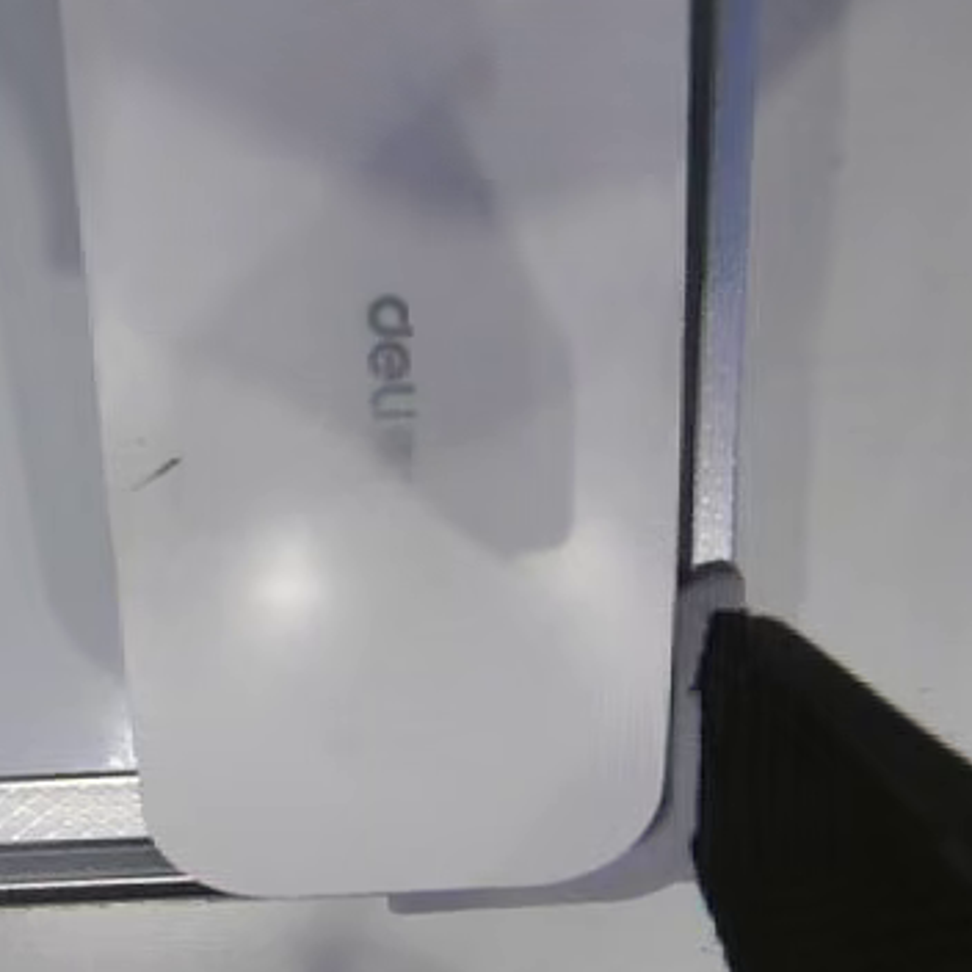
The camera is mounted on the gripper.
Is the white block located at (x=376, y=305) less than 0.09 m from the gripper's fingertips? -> yep
